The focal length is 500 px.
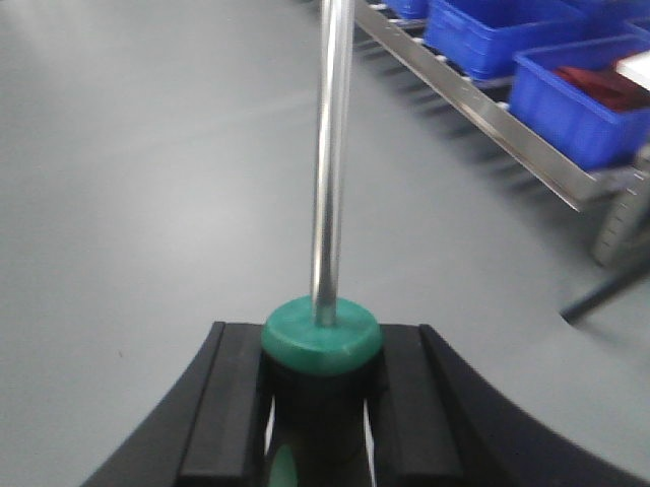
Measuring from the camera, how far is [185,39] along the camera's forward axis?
8.588 ft

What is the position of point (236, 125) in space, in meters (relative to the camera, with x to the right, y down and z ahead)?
(-0.359, -0.421, 2.081)

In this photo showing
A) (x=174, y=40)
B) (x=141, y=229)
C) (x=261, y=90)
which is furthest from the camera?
(x=174, y=40)

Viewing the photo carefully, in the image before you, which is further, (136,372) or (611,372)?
(136,372)

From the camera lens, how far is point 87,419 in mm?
1279

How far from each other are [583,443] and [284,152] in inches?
52.61

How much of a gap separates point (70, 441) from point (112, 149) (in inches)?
45.27

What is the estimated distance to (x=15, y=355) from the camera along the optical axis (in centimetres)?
141.6

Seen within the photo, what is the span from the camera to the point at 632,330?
131.8 cm

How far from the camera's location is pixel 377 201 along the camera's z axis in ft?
5.653

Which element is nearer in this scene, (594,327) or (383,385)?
(383,385)

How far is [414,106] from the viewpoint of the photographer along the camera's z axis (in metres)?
2.097

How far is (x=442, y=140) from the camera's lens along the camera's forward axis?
1.926 m

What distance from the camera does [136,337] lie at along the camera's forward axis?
1431 mm

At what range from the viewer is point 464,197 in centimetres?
170.4

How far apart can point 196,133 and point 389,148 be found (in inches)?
30.92

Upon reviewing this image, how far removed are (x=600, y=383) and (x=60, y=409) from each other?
1.350 meters

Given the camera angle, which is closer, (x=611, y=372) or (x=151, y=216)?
(x=611, y=372)

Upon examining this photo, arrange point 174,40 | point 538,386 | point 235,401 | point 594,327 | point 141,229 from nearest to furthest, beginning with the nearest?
1. point 235,401
2. point 538,386
3. point 594,327
4. point 141,229
5. point 174,40

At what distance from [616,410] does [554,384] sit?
141mm

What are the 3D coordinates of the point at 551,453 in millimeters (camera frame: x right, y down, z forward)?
(32, 32, 71)

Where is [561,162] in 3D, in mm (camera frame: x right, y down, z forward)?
(589, -159, 1253)

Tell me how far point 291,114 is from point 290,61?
0.433 m
